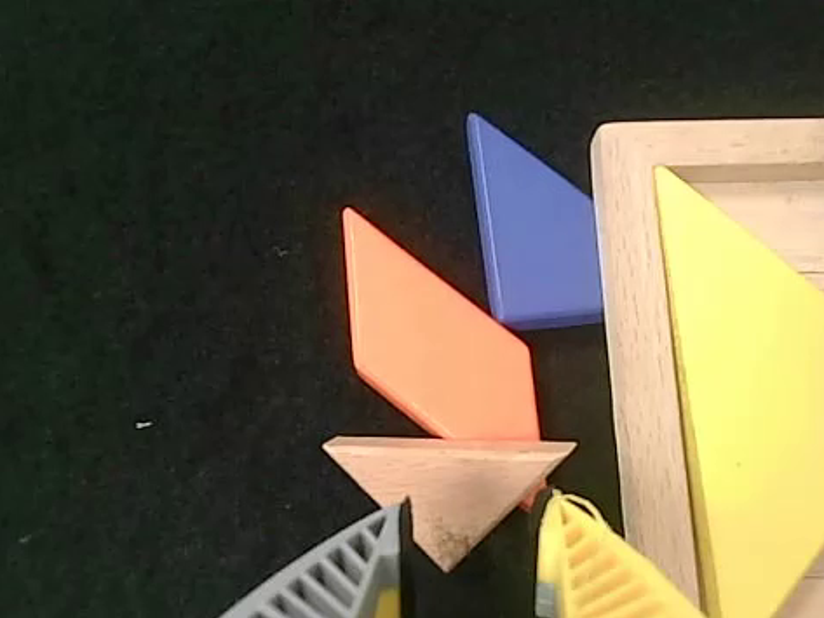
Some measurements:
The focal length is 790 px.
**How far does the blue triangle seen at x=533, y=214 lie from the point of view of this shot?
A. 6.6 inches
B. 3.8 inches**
A. 6.6 inches

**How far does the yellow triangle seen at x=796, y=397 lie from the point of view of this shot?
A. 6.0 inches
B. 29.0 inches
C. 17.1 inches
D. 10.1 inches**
A. 6.0 inches

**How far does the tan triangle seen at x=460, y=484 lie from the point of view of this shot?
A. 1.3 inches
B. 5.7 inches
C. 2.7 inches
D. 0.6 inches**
B. 5.7 inches

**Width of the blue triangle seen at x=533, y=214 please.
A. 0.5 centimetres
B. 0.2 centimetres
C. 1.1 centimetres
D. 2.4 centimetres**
D. 2.4 centimetres

